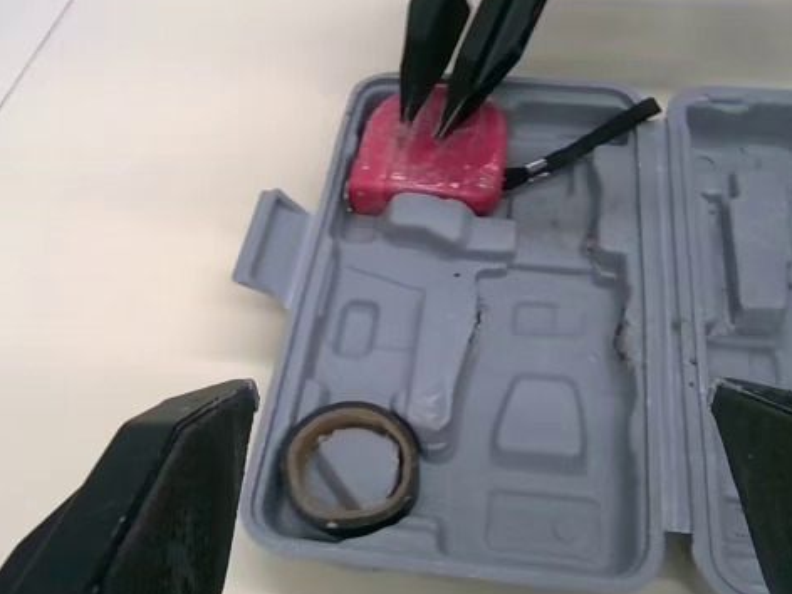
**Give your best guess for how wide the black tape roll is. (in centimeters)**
4

